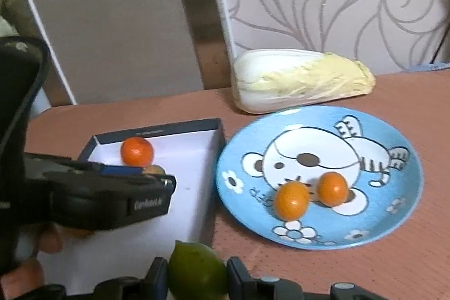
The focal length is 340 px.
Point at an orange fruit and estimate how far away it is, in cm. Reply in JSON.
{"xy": [292, 197], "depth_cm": 29.3}
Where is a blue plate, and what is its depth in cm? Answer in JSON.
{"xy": [302, 143], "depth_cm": 37.9}
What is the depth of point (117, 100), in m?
0.655
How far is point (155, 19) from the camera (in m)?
0.527
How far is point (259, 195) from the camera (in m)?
0.340
